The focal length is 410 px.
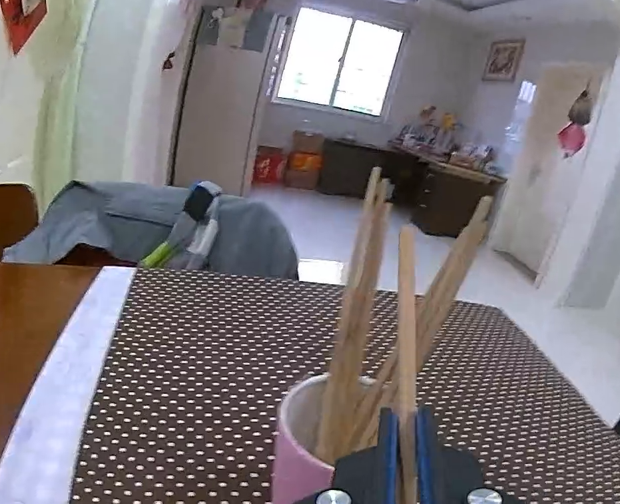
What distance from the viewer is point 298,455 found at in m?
0.180

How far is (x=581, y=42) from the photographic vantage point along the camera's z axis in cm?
277.5

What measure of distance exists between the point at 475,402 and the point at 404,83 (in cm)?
456.2

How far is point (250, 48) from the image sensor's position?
10.767ft

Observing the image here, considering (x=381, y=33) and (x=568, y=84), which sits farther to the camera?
(x=381, y=33)

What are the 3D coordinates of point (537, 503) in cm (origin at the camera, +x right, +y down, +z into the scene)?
(18.8, 21.4, 26.2)

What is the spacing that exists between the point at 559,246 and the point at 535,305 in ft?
1.963

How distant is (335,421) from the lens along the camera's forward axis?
220 millimetres

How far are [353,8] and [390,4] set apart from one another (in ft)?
1.351

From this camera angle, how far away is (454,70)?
14.187ft

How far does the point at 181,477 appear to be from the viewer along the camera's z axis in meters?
0.264

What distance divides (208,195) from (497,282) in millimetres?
2801

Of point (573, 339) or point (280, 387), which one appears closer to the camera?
point (280, 387)

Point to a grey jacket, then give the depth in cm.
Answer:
(132, 225), 67.4 cm

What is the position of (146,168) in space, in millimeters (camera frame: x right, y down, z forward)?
(-1056, -548, 2439)

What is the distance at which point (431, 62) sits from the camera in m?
4.280

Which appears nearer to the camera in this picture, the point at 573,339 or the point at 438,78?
the point at 573,339

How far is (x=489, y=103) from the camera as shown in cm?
403.0
